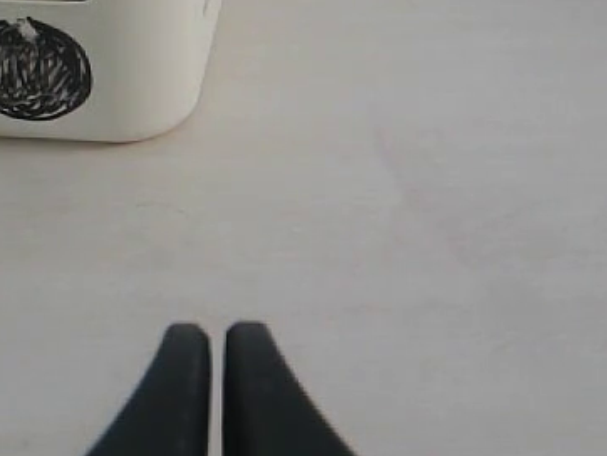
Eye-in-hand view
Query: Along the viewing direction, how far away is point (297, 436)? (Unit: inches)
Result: Estimated at 3.4 in.
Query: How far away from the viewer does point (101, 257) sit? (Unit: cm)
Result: Point (101, 257) sits about 39.5 cm away.
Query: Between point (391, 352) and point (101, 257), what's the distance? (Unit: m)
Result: roughly 0.144 m
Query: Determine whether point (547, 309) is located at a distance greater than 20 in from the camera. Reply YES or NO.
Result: NO
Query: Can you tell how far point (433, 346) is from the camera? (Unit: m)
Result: Around 0.363 m.
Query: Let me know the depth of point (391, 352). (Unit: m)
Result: Close to 0.359 m.
